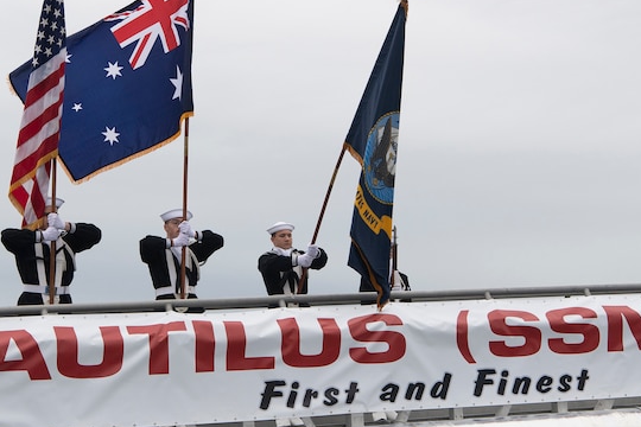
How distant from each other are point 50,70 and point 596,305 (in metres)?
6.75

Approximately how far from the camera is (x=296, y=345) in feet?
46.6

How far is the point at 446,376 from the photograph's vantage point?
48.7 ft

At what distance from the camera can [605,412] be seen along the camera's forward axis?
50.4 ft

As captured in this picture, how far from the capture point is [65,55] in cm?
1562

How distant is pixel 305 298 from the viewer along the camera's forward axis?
14431mm

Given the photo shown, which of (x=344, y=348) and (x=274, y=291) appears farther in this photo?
(x=274, y=291)

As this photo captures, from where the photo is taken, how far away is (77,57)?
1618 centimetres

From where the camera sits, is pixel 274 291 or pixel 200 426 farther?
pixel 274 291

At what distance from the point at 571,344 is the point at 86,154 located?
5950mm

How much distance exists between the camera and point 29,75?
16.2m

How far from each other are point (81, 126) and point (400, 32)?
3.83 metres

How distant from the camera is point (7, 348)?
13.1 metres

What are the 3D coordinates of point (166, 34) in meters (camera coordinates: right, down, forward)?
(-1.82, -2.11, 16.25)

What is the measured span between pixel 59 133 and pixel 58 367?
3.39 m

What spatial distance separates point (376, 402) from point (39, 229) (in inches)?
172

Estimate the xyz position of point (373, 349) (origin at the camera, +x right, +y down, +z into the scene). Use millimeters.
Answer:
(564, 1452, 14596)

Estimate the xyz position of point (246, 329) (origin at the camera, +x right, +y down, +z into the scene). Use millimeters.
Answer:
(-761, 1187, 14040)

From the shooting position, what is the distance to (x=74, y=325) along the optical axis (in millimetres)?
13417

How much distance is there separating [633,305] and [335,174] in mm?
3783
